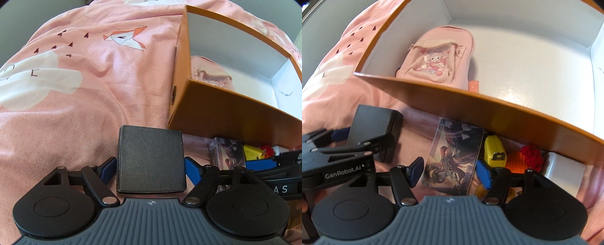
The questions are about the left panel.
The actual distance between the origami fox at (125, 38) and the black case at (151, 160) is close to 0.262 m.
For the black case at (151, 160), the width is 0.067 m.
For the origami fox at (125, 38) versus the black case at (151, 160), the deeper object is the origami fox.
